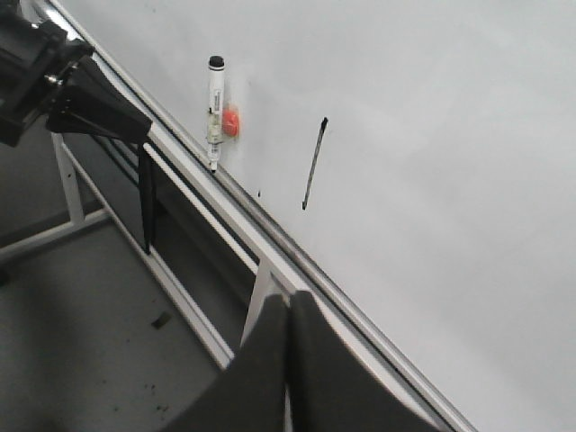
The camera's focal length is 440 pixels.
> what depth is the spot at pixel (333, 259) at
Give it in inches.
16.6 in
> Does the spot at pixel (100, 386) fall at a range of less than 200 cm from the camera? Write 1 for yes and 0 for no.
1
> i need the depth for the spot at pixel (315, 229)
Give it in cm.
42.5 cm
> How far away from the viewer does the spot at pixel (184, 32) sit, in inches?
18.3 in
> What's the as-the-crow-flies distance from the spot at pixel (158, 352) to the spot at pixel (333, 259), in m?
0.925 m
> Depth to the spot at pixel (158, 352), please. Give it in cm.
118.6 cm
